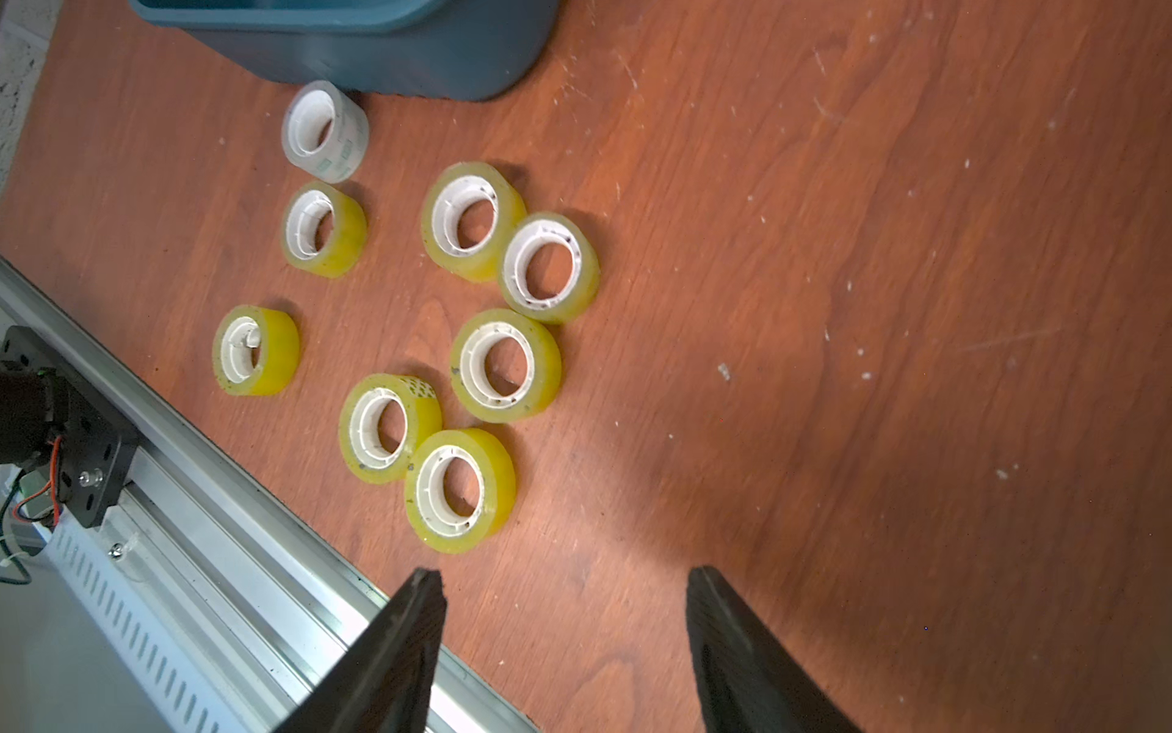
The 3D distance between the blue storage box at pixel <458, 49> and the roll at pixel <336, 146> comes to 0.096m.
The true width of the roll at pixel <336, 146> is 0.049m.
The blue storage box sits 0.171m from the camera.
